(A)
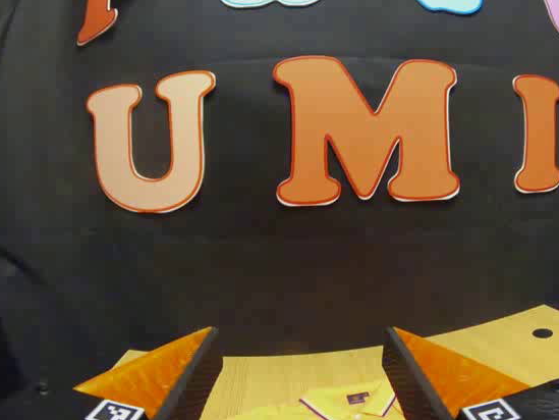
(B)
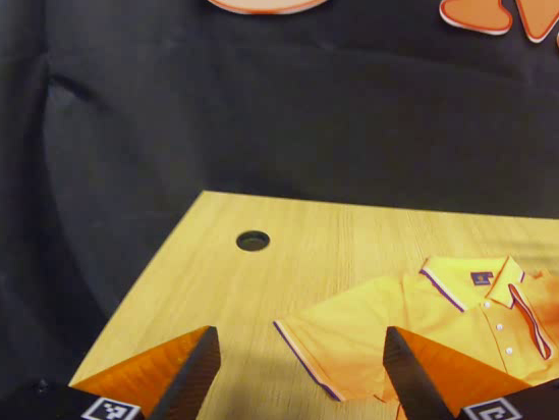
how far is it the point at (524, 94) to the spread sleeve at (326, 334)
54.5 cm
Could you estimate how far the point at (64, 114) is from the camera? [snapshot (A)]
63.3 cm
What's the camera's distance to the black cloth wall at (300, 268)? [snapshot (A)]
66.6 cm
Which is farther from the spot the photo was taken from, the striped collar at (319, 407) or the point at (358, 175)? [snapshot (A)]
the point at (358, 175)
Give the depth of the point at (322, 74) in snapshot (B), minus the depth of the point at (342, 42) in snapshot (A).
-11.4 cm
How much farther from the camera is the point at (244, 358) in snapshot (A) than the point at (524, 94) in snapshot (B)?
27.5 cm
